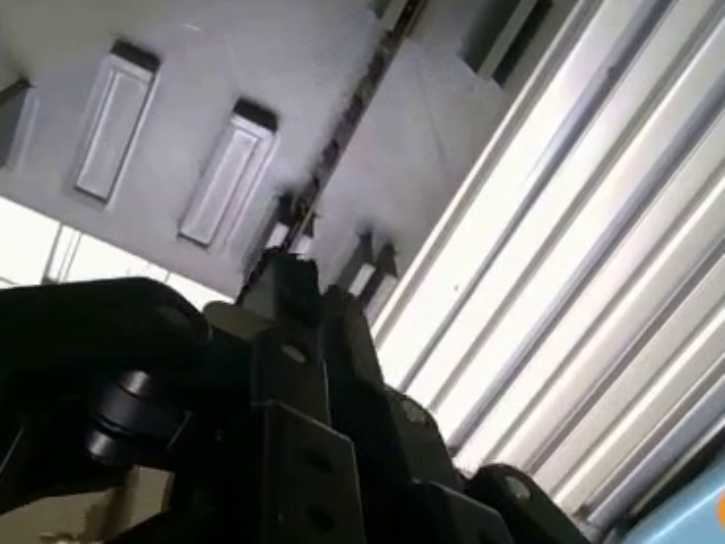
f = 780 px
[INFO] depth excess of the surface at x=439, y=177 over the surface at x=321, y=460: 21.1 centimeters
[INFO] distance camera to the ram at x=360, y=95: 28.5 centimeters
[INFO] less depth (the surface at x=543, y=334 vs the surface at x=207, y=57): the surface at x=207, y=57
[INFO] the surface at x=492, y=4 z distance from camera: 27.5 centimeters
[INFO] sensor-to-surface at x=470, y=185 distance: 31.0 centimeters
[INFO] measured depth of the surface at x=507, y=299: 33.3 centimeters
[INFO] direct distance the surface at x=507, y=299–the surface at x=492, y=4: 11.8 centimeters
